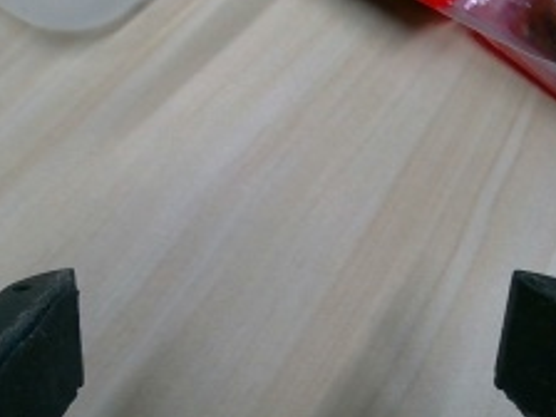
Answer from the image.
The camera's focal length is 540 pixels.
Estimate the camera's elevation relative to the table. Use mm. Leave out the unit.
123
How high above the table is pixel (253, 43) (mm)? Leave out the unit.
0
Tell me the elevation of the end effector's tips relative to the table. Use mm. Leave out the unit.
17
